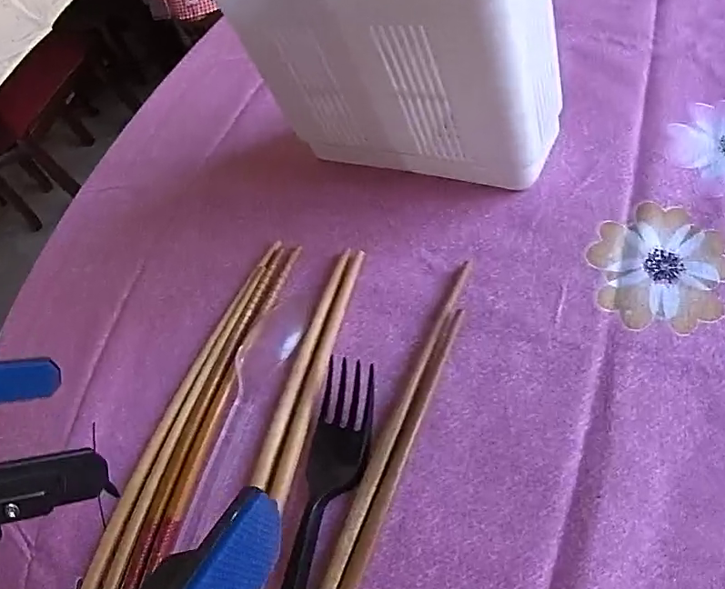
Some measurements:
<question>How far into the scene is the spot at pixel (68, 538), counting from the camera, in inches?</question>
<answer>10.0 inches.</answer>
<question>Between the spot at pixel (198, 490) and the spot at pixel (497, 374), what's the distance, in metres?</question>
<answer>0.142 metres.</answer>
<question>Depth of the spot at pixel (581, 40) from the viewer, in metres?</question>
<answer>0.299 metres.</answer>
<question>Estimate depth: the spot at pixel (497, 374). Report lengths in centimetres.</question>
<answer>21.1 centimetres.</answer>
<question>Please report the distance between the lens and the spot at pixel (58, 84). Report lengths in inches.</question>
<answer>60.2 inches.</answer>
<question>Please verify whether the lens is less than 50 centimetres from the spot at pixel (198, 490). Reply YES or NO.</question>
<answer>YES.</answer>
